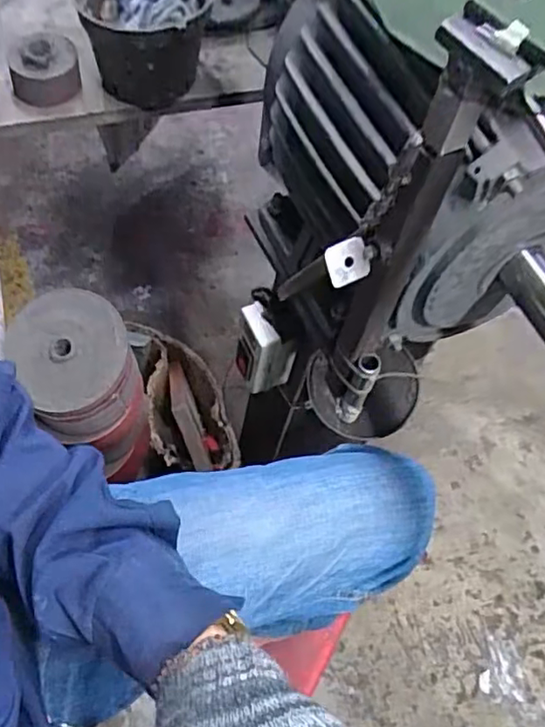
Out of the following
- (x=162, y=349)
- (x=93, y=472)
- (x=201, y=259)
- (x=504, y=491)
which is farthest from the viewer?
(x=201, y=259)

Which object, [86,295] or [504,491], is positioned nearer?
[86,295]

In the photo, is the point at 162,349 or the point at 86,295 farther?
the point at 162,349

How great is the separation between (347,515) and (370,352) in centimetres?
16.0

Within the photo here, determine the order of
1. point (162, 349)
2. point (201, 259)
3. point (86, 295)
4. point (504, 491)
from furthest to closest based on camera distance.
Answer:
1. point (201, 259)
2. point (504, 491)
3. point (162, 349)
4. point (86, 295)

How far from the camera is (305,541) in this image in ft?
1.472

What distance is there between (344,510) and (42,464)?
9.29 inches

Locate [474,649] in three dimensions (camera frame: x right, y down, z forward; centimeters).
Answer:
(41.1, 59.6, 117.2)

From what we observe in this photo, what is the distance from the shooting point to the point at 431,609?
1.203 metres

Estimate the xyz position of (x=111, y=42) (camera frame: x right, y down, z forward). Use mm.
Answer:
(-214, -381, 836)

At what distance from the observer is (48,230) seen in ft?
5.416

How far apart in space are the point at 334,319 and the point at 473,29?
0.264 meters

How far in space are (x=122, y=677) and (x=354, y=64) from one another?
0.500 meters

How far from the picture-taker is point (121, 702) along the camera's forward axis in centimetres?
41.3

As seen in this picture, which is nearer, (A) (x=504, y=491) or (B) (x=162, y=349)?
(B) (x=162, y=349)

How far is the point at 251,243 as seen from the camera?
67.37 inches

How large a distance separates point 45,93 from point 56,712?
0.780 metres

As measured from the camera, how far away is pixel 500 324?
62.84 inches

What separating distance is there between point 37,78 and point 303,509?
2.388 feet

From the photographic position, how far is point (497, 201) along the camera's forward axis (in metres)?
0.460

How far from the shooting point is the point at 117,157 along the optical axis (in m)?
1.672

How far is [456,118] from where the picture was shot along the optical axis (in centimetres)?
37.4

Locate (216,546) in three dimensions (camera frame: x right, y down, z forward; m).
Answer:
(-0.045, 0.146, 0.438)
